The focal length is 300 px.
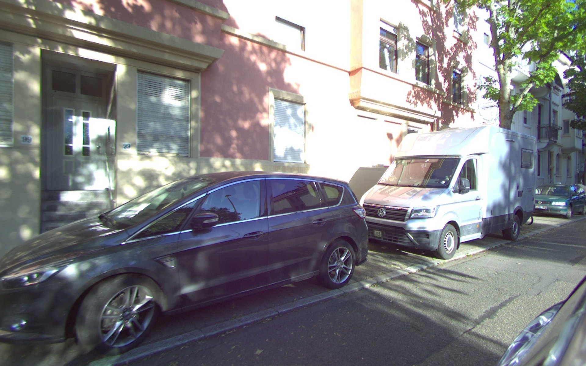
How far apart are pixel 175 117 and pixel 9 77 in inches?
111

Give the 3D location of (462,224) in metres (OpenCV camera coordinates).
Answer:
(3.64, 0.91, 6.35)

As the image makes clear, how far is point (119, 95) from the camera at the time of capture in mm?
6156

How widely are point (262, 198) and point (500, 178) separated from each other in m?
6.39

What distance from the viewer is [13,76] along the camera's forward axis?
5262 millimetres

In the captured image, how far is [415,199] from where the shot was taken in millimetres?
5976

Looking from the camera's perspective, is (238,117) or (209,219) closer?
(209,219)

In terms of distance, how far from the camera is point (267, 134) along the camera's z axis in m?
8.22

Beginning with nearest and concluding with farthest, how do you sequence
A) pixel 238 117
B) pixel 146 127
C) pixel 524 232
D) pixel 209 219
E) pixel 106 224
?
pixel 106 224 → pixel 209 219 → pixel 146 127 → pixel 238 117 → pixel 524 232

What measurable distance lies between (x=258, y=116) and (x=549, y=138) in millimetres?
23469

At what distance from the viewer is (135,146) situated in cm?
635

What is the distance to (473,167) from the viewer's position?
23.0ft

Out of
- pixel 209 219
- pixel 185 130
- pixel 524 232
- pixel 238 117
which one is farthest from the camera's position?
pixel 524 232

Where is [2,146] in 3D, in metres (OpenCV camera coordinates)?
(-4.87, -0.54, 5.14)

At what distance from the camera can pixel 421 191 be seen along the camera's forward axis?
20.2 feet

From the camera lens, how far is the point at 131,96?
20.6 ft

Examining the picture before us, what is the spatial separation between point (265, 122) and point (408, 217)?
4317 millimetres

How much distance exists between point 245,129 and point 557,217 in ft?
44.0

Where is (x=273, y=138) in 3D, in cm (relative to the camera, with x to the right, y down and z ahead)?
(-42, -111, 840)

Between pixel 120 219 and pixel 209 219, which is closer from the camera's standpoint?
pixel 120 219

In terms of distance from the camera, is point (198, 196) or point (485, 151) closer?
point (198, 196)

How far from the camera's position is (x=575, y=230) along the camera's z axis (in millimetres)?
9566

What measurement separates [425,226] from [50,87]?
879 cm
